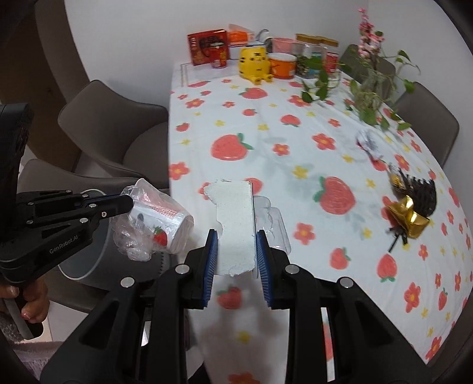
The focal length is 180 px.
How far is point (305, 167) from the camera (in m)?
0.325
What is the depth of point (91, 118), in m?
0.569
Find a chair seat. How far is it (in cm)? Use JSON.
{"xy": [147, 155], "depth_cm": 79.0}
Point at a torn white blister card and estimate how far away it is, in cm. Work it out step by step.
Position in the image: (232, 198)
Edges: (226, 180), (239, 274)
Apparent span = sqrt((239 - 226)^2 + (274 - 180)^2) = 95 px
True span ≈ 7.0 cm
Depth = focal length * true span / apparent span = 180 * 7.0 / 95 = 13.3 cm
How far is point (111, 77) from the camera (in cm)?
65.1
